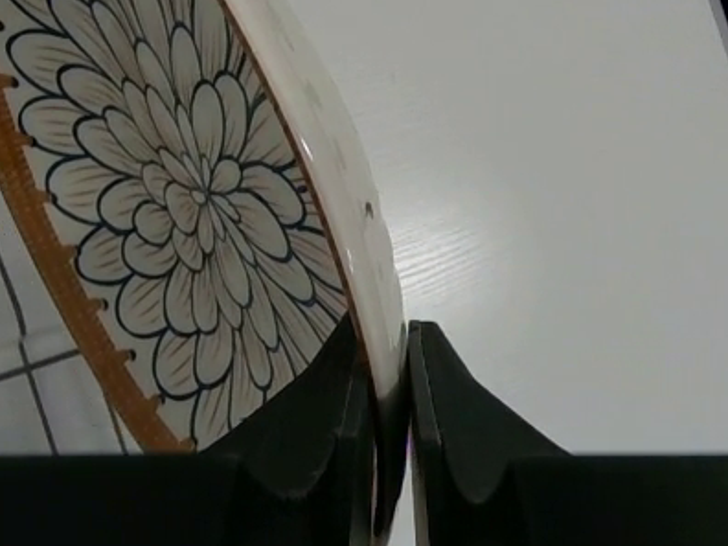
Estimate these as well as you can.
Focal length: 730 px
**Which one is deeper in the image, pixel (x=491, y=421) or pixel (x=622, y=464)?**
Pixel (x=491, y=421)

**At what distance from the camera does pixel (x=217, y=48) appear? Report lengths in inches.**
About 6.2 inches

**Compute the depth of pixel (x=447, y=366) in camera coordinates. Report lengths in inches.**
About 4.4 inches

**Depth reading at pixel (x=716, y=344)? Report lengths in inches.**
About 19.1 inches

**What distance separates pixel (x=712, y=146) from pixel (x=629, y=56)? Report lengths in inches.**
About 3.5 inches

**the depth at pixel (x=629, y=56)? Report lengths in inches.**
About 19.0 inches

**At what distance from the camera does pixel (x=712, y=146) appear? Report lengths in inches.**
About 19.6 inches

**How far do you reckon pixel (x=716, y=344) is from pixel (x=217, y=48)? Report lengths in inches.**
About 17.3 inches

